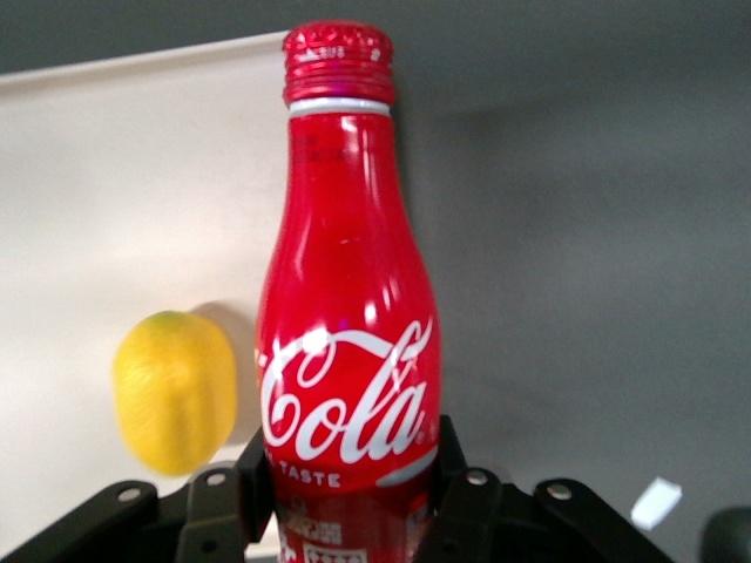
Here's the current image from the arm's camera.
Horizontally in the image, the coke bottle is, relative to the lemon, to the right.
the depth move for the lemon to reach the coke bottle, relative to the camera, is closer
